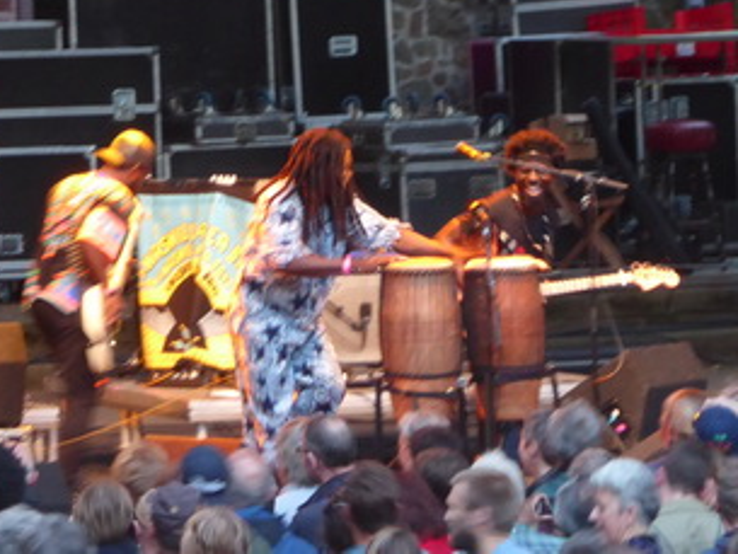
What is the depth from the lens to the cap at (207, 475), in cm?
3080.0
